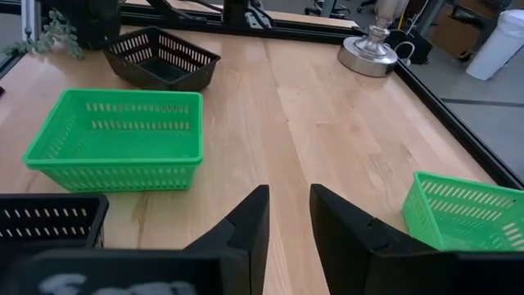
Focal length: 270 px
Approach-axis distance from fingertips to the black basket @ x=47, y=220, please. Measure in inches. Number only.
3.3

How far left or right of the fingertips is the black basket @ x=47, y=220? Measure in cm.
18.8 left

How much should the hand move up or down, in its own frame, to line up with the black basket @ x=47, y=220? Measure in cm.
7.5 down

